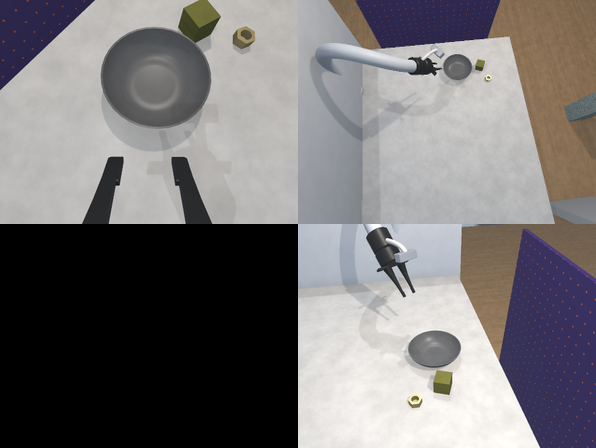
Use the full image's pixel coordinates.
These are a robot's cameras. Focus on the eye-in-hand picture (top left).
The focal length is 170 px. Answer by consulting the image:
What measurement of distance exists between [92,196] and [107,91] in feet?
0.507

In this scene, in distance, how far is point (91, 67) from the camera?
0.998 feet

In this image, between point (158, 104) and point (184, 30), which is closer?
point (158, 104)

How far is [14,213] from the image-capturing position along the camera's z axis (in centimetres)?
24.5

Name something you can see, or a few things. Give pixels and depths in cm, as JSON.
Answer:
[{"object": "bowl", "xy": [155, 77], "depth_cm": 30.0}, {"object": "cube", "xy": [198, 20], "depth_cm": 28.4}, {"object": "nut", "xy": [245, 34], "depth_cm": 32.7}]

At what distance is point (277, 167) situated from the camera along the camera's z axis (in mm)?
276

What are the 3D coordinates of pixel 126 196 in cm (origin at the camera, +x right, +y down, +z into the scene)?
(-3.4, 12.3, 25.7)

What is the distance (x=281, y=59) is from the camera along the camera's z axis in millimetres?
324

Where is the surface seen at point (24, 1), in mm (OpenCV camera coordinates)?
(-381, -338, 536)

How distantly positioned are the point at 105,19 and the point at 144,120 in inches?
8.38

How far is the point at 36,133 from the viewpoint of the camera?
0.273 metres

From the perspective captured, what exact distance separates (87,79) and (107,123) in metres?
0.085

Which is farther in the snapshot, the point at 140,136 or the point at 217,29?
the point at 217,29

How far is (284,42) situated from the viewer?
334 millimetres

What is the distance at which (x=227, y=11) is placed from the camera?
0.346m

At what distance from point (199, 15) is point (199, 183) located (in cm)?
26.7

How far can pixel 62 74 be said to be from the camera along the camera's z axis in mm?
299

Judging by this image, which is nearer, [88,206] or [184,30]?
[88,206]
